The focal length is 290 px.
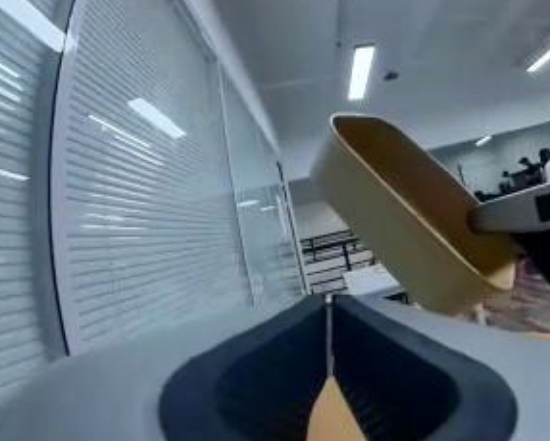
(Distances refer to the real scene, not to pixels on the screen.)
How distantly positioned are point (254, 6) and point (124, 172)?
273.6cm

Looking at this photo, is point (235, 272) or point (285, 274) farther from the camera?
point (285, 274)

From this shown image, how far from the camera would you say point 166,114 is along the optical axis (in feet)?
3.03

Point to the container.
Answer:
[410,212]

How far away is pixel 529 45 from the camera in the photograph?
339.6 centimetres

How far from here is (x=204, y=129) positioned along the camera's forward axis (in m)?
1.28

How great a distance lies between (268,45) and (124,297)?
3.41 meters

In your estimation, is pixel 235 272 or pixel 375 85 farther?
pixel 375 85

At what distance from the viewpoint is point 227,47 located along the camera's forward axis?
188.9 cm

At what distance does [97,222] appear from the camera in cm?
56.5

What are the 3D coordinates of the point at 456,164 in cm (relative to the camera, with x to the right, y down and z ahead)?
(341.6, -94.9, 473.8)

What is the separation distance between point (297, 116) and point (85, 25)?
4256mm

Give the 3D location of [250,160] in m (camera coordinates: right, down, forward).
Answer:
(-0.185, -0.437, 2.137)

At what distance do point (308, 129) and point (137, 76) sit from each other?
13.199ft

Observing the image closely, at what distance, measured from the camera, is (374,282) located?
7.589ft

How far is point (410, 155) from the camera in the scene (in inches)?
9.25

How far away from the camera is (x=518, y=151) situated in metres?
4.49
